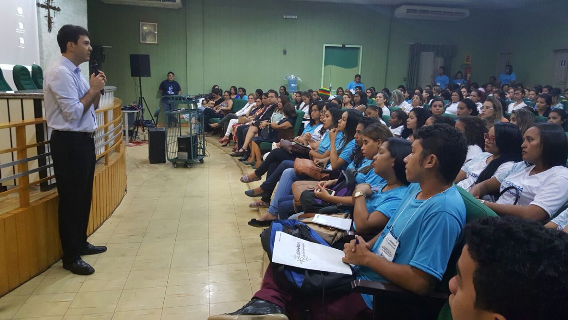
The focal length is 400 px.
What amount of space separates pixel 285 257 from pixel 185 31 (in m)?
10.1

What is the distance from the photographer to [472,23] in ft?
39.2

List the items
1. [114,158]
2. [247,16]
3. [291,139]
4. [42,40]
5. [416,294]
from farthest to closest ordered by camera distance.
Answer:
[247,16] → [42,40] → [291,139] → [114,158] → [416,294]

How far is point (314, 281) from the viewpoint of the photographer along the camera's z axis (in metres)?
1.45

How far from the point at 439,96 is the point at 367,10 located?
409 cm

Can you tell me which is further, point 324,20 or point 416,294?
point 324,20

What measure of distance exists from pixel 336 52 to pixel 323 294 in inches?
422

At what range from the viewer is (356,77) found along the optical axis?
1060cm

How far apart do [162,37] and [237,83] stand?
2.26 meters

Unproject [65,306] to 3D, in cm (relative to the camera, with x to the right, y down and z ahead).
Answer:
(-121, 81, 221)

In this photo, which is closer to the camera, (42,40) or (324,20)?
(42,40)

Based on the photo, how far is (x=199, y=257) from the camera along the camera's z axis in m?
2.86

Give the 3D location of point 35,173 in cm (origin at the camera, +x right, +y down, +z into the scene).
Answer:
(-181, 10, 290)

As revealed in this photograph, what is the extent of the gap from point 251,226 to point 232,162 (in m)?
2.79

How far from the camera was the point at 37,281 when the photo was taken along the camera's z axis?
2.47m

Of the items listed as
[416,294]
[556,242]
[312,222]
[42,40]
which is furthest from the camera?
[42,40]

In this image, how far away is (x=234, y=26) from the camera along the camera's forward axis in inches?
423

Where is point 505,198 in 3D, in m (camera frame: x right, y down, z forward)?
(1.21, 0.21, 2.18)

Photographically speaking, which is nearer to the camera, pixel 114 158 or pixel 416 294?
pixel 416 294

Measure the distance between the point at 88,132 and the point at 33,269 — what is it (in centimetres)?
92

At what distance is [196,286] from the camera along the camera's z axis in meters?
2.45

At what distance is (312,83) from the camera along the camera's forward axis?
451 inches

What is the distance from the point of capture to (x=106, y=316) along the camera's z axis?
211 centimetres
